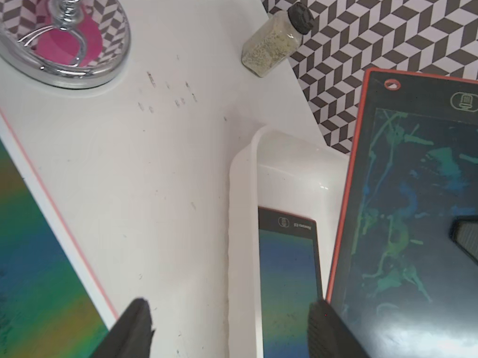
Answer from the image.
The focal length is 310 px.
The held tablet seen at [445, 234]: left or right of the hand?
right

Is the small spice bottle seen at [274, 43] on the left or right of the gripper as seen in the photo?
right

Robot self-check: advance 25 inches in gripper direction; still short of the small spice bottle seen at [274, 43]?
no

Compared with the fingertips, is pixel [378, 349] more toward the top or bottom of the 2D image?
bottom

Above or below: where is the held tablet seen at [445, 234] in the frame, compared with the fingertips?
above

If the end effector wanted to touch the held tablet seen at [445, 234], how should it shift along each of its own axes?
right 6.3 inches, then down 2.5 inches, then forward 4.1 inches

